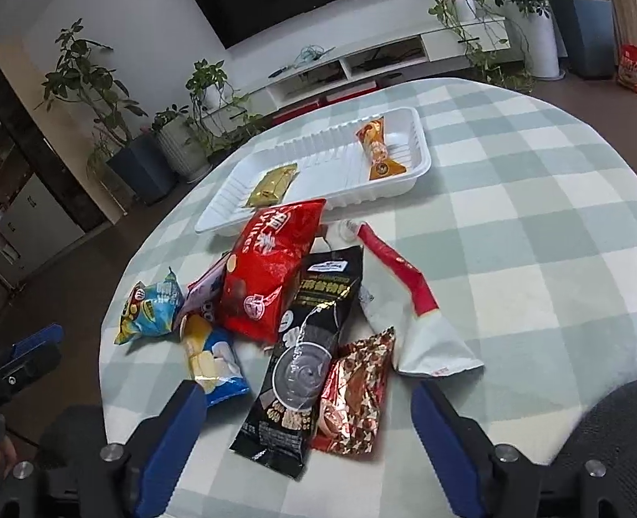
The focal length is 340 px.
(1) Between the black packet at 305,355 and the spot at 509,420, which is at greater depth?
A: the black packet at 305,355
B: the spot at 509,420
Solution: A
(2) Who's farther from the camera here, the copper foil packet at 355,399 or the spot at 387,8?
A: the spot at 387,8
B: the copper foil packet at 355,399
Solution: A
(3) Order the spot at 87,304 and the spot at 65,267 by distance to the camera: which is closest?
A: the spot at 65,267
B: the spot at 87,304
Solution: B
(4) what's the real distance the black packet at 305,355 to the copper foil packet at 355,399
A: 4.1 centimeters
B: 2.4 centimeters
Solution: A
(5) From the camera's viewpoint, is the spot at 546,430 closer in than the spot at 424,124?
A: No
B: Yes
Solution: B
